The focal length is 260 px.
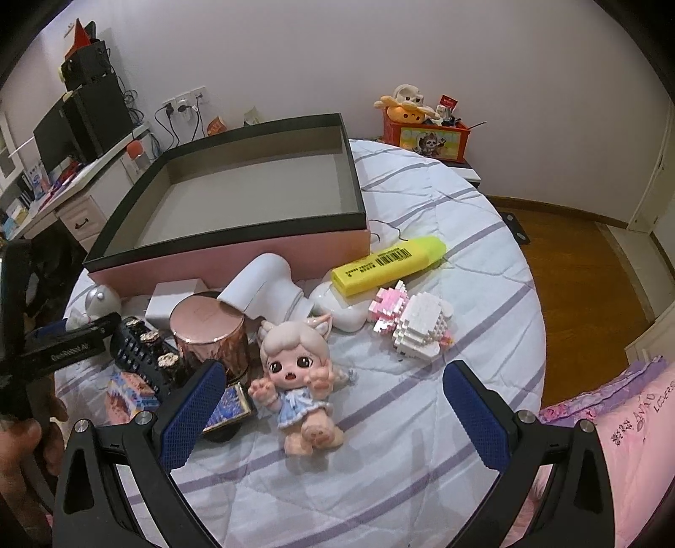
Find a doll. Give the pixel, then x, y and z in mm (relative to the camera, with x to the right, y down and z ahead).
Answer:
[302,380], at (-15, 47, 127)

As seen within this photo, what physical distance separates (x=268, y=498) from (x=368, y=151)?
390mm

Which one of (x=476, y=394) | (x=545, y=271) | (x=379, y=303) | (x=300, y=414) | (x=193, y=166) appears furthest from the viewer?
(x=545, y=271)

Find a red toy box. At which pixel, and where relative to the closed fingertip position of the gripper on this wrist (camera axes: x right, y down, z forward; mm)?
(426, 137), offset (357, -612, 693)

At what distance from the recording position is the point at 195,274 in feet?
0.632

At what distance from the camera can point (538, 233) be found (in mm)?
1180

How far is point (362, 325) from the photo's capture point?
174mm

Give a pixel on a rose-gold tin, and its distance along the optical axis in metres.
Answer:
[211, 337], 0.124 metres

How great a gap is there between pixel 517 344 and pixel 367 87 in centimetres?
113.5

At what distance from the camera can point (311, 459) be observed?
12.7 cm

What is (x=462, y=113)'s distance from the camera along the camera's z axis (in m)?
0.901

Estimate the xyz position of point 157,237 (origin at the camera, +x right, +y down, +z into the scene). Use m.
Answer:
(-0.209, -0.061, 0.255)

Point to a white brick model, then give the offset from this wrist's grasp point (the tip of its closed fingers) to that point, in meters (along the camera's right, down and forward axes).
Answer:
(418, 329), offset (0.049, -0.013, 0.017)

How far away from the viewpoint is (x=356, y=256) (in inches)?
7.37

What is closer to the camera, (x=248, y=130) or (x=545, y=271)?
(x=248, y=130)

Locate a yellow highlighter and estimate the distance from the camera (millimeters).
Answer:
(388, 264), 177 millimeters

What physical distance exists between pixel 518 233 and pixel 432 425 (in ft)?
4.870

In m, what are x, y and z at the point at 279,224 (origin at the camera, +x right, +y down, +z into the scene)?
(-0.035, -0.042, 0.164)

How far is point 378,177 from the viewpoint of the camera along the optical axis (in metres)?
0.282

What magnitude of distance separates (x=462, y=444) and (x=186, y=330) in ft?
0.564

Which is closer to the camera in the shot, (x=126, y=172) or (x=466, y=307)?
(x=466, y=307)

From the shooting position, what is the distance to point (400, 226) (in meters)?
0.230
